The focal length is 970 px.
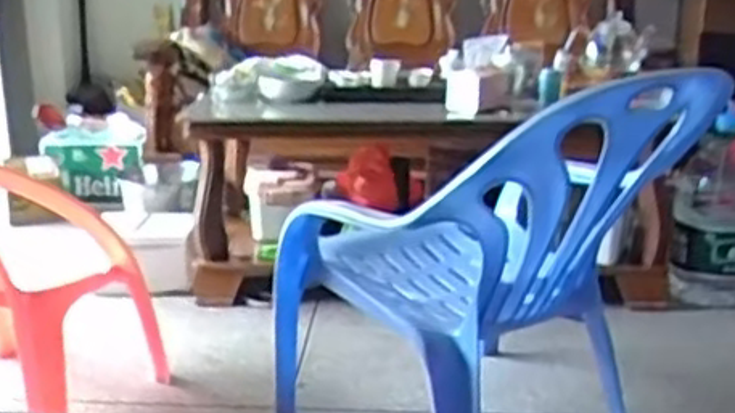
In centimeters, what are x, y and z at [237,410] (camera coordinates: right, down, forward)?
(-26.8, 42.0, 196.9)

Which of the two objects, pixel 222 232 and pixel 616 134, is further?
pixel 222 232

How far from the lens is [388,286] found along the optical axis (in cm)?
176.7

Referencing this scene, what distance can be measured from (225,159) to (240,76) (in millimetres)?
225

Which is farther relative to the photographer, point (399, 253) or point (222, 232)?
point (222, 232)

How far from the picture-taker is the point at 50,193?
1662mm

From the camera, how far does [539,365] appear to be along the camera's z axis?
86.37 inches

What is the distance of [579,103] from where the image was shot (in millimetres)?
1324

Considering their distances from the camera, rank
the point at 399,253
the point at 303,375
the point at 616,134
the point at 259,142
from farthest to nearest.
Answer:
the point at 259,142 → the point at 303,375 → the point at 399,253 → the point at 616,134

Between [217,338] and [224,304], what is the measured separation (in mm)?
92

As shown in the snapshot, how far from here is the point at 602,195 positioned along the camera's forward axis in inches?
61.37

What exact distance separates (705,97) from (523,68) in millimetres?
1149

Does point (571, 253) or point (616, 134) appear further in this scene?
point (571, 253)

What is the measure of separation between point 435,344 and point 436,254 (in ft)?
1.188

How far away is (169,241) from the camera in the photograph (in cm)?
245.4

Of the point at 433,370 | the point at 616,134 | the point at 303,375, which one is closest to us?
the point at 616,134

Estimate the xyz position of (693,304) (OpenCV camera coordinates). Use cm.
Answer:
(85.4, 25.8, 256.1)

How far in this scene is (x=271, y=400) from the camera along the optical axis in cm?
201.9

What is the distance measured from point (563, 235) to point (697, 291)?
1114 mm

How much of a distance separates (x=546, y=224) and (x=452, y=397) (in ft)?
1.075

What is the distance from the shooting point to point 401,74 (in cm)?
253.7

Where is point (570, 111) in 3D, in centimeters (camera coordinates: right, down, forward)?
(27.5, -12.9, 133.9)

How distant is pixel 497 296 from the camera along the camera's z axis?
1.669 m
